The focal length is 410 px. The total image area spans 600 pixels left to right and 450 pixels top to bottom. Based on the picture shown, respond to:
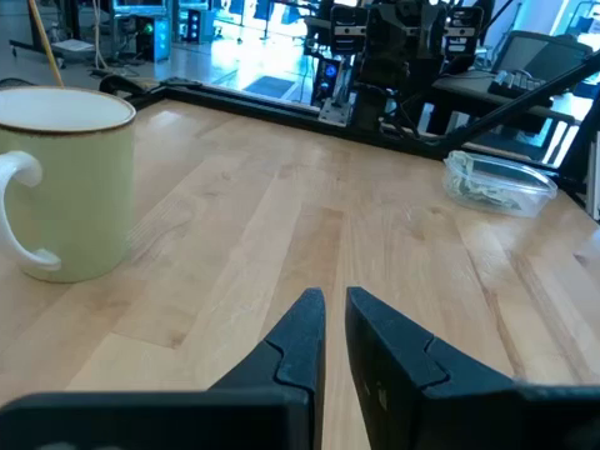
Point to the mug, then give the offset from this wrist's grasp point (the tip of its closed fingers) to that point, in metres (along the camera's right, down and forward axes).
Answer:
[55, 181], offset (-0.162, -0.047, 0.141)

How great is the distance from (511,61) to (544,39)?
0.200m

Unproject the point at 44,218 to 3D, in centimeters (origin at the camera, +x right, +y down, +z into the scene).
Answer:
(-16.8, -0.5, 26.2)

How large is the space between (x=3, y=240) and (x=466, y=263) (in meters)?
0.409

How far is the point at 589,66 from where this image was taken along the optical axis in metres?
0.646

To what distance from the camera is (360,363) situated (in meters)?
0.091

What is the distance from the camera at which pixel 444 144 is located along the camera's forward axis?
29.03 inches

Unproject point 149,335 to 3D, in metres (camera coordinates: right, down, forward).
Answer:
(-0.103, 0.075, 0.273)

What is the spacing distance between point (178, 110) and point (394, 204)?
1.395 feet

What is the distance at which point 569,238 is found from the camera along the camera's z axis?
0.552 meters

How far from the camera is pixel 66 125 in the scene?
0.284 metres

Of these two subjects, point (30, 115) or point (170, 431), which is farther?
point (30, 115)

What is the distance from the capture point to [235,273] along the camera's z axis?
1.148ft

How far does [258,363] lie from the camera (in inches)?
2.59

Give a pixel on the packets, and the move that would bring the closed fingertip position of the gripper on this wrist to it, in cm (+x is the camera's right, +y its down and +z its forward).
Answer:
(490, 188), offset (25.7, -7.2, 45.6)

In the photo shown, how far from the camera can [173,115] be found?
68.6 cm

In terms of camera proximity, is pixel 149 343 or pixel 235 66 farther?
pixel 235 66

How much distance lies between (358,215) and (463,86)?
2.784 ft

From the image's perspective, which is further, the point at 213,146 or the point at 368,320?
the point at 213,146
